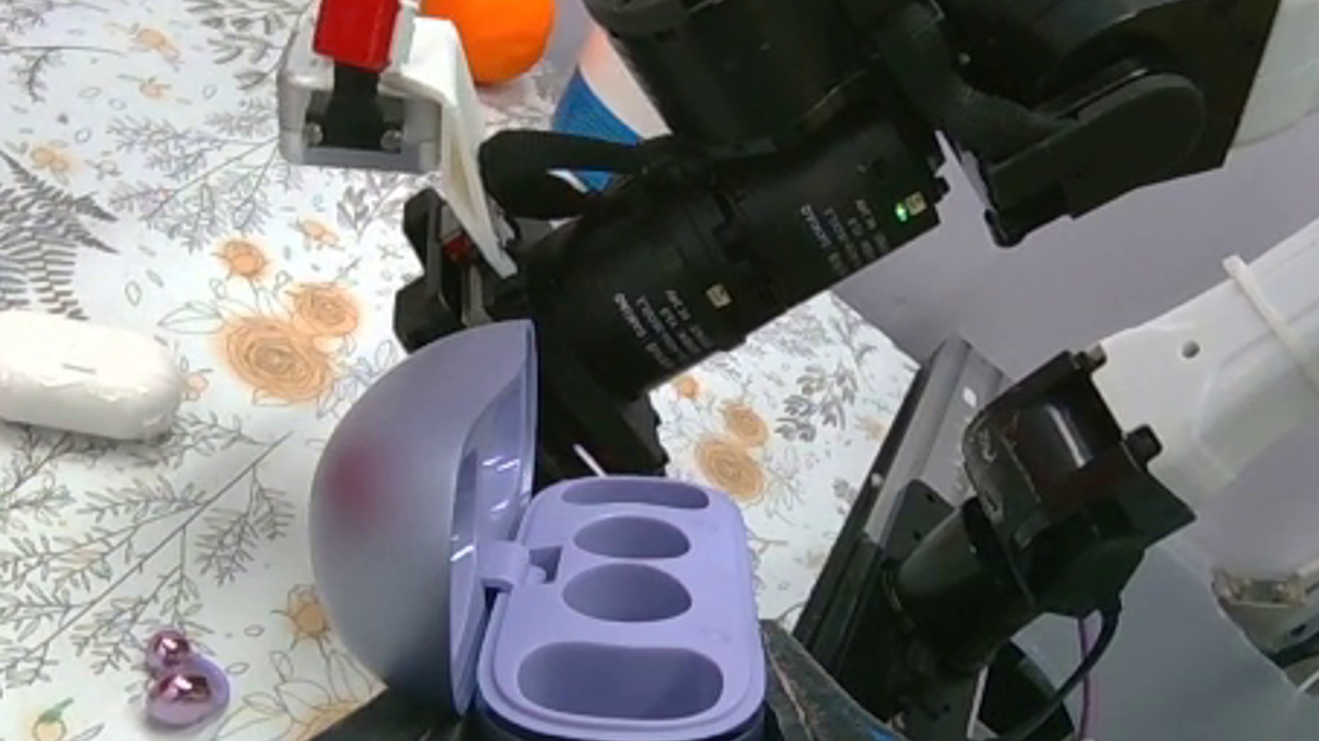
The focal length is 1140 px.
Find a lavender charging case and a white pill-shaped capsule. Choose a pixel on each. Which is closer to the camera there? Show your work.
Lavender charging case: at (579, 614), depth ≈ 11.7 cm
White pill-shaped capsule: at (30, 367), depth ≈ 35.5 cm
Compare the depths: 11.7 < 35.5
Closer: lavender charging case
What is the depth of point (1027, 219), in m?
0.299
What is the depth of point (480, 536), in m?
0.119
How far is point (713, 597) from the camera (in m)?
0.123
